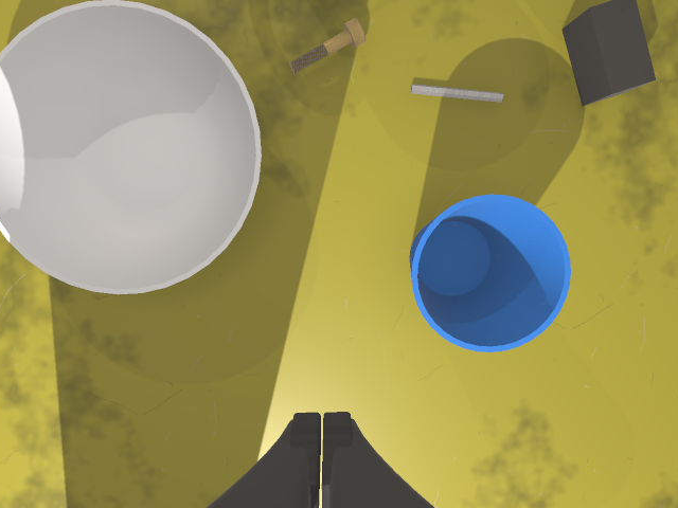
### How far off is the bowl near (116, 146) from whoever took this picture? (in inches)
Roughly 12.0 in from the viewpoint.

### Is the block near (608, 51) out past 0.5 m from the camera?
no

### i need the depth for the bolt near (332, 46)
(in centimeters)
The bolt near (332, 46) sits about 29.4 cm away.

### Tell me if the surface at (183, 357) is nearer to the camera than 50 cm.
yes

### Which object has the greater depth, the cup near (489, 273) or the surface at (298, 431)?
the cup near (489, 273)

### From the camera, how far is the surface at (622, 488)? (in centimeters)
Looks like 33.5 cm.

